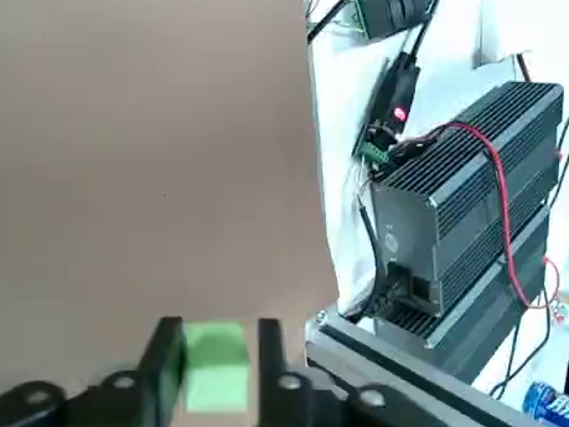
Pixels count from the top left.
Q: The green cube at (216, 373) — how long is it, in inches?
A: 1 inch.
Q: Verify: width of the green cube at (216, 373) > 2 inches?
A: No.
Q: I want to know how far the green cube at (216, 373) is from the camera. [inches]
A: 5 inches.
